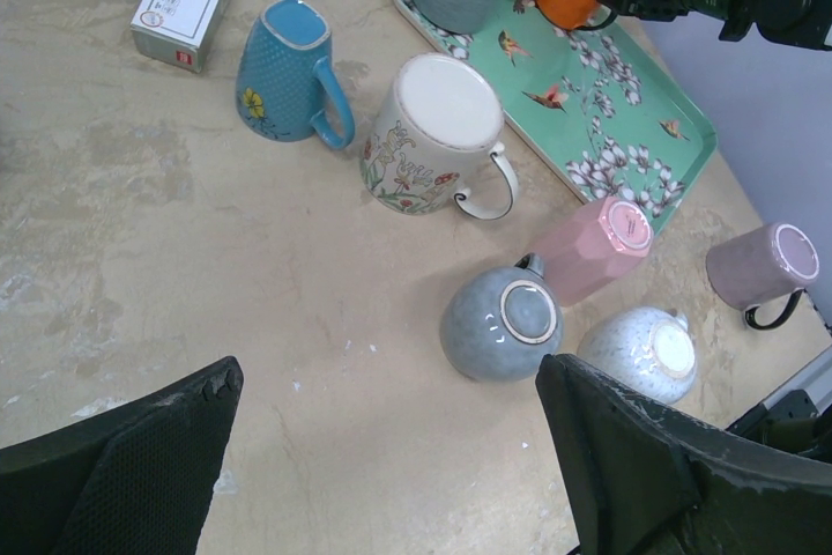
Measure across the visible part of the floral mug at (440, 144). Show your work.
Physical size: about 13.4 cm
Opposite edges: (437, 208), (446, 55)
Size in the image = sqrt((446 - 437)^2 + (208 - 55)^2) = 153 px
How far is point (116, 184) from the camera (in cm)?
39.4
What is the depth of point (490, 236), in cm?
51.8
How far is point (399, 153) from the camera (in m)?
0.418
